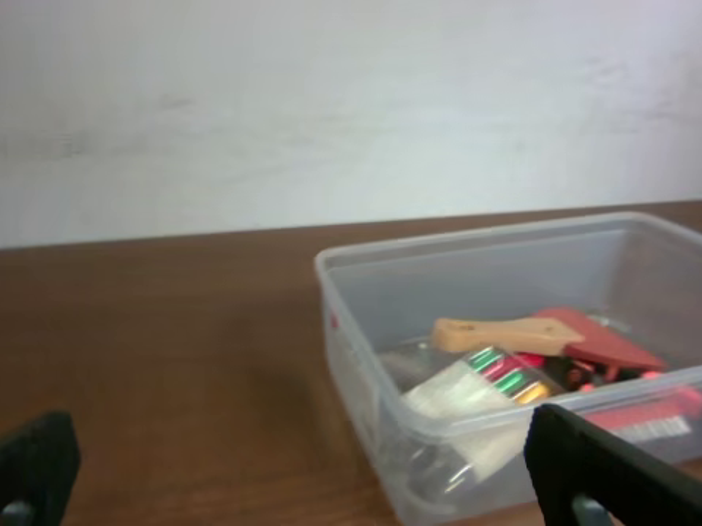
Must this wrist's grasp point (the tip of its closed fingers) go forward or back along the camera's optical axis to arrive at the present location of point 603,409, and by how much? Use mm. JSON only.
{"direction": "forward", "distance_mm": 170}

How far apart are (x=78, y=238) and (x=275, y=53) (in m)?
0.338

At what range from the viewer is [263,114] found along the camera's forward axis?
1.864 feet

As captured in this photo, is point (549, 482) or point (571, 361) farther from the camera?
point (571, 361)

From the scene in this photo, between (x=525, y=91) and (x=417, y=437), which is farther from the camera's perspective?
(x=525, y=91)

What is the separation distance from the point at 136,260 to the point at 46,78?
0.223 metres

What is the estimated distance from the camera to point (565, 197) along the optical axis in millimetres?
730

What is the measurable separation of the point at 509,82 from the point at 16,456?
0.665 metres

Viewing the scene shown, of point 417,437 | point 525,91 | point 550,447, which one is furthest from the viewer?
point 525,91

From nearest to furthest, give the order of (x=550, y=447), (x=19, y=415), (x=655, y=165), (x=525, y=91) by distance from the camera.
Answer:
(x=550, y=447)
(x=19, y=415)
(x=525, y=91)
(x=655, y=165)

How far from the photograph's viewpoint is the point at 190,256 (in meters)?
0.556

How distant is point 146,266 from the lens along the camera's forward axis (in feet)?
1.738

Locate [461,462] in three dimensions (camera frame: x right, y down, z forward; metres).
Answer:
(0.055, 0.102, 0.247)

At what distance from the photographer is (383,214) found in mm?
671

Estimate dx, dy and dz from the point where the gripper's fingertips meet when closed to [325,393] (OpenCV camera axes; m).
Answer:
(-0.011, 0.068, 0.277)

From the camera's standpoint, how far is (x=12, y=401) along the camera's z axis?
34.1 centimetres

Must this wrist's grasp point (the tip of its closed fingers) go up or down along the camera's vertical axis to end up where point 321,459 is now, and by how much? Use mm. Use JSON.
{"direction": "down", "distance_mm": 98}

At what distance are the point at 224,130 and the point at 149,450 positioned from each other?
1.261 ft

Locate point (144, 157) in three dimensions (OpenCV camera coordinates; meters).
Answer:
(-0.251, -0.129, 0.554)

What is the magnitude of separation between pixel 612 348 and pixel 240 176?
43.8 centimetres

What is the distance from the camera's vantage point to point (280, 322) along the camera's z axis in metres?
0.452

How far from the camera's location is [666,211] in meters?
0.738

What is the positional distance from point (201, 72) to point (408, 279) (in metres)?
0.345

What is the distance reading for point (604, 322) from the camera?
474 millimetres

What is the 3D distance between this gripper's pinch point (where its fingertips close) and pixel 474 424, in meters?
0.161

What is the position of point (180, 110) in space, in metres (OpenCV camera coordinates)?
(-0.200, -0.179, 0.540)
